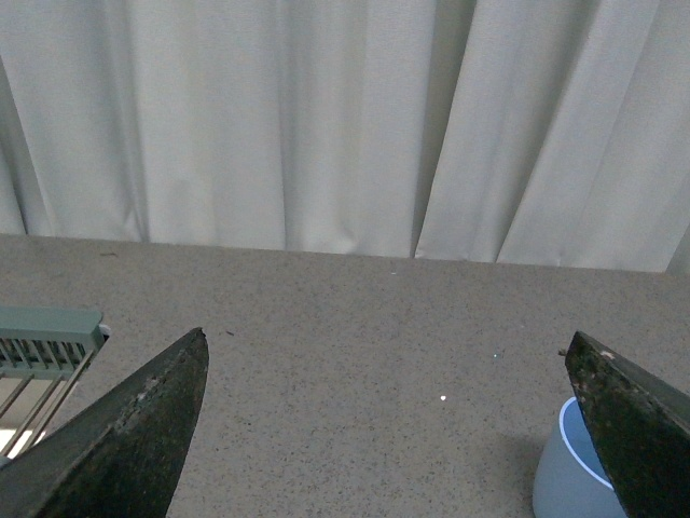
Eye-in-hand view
claw tip to the blue cup at pixel (570, 475) distance: 10 inches.
